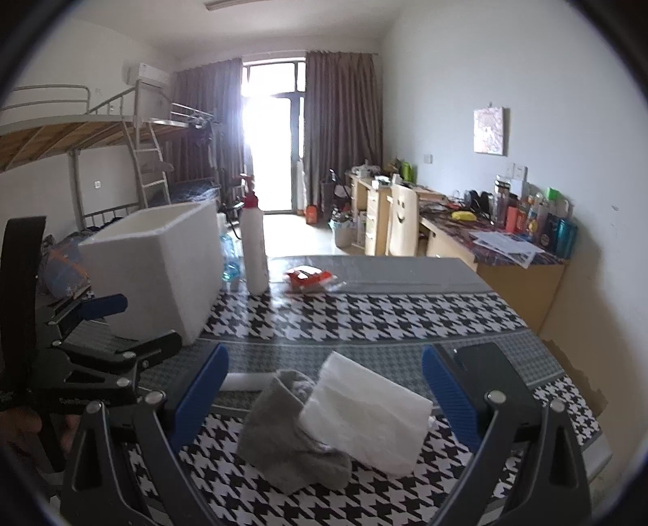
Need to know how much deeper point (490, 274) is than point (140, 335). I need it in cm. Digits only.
31.1
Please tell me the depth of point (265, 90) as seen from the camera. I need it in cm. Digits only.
299.2
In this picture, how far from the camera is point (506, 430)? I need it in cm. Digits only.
4.7
